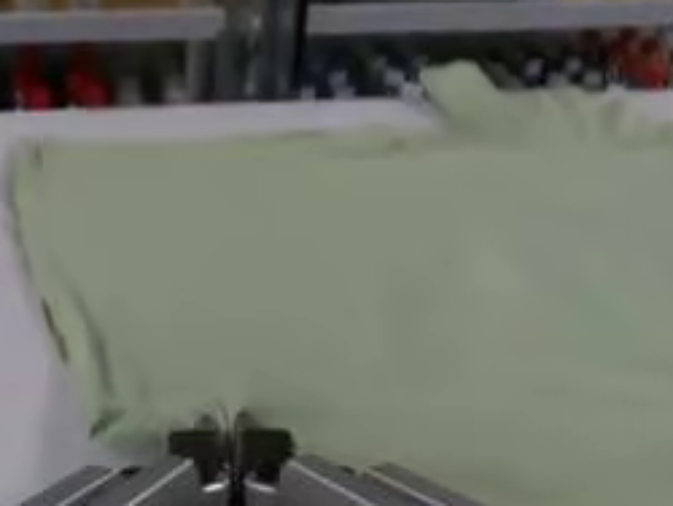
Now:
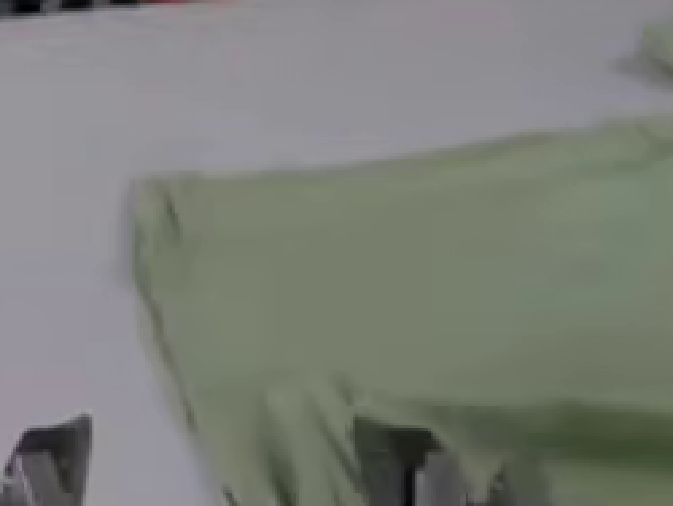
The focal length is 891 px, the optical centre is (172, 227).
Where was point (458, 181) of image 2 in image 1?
[268, 307]
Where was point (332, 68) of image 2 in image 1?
[164, 186]
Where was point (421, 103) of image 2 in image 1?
[245, 226]
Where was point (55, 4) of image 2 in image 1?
out of view
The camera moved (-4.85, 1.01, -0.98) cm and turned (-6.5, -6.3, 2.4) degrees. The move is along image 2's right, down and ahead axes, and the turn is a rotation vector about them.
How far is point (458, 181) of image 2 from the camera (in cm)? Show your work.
Match in image 1: (268, 307)
Lens distortion: small
Without the rotation = (268, 307) rotated by (6.5, 6.3, -2.4) degrees = (369, 200)
Disparity in x = 369 - 458 = -89 px
Pixels from centre = 369 - 172 = 197 px
Depth = (focal length · move right - pixels from centre · move ahead) / disparity = (891 · (-4.85) - 197 · (-0.98)) / (-89) = (-4321.35 - (-193.06)) / (-89) = -4128.29 / (-89) = 46.4 cm
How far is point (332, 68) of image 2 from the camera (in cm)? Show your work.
Match in image 1: (164, 186)
Lens distortion: small
Without the rotation = (164, 186) rotated by (6.5, 6.3, -2.4) degrees = (259, 81)
Disparity in x = 259 - 332 = -73 px
Pixels from centre = 259 - 172 = 87 px
Depth = (focal length · move right - pixels from centre · move ahead) / disparity = (891 · (-4.85) - 87 · (-0.98)) / (-73) = (-4321.35 - (-85.26)) / (-73) = -4236.09 / (-73) = 58.0 cm
